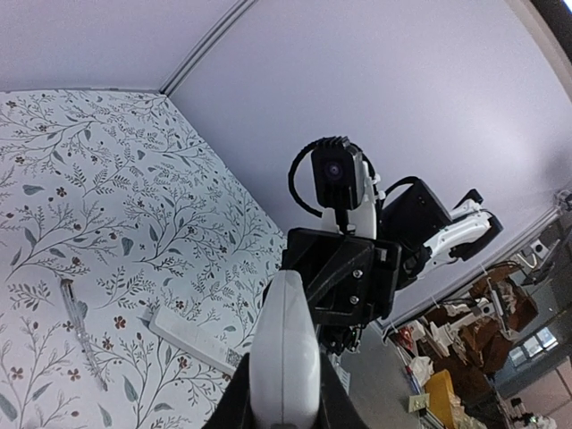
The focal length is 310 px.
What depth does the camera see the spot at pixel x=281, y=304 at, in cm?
The camera is 8.4 cm from the spot at pixel x=281, y=304.
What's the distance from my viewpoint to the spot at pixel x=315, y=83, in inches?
Roughly 29.4 in from the viewpoint.
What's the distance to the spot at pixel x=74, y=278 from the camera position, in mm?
Roughly 300 mm from the viewpoint.
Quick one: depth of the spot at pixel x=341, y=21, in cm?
The camera is 68.3 cm from the spot at pixel x=341, y=21.
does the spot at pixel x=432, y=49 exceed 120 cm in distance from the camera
No.
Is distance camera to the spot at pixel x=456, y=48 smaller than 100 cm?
Yes.
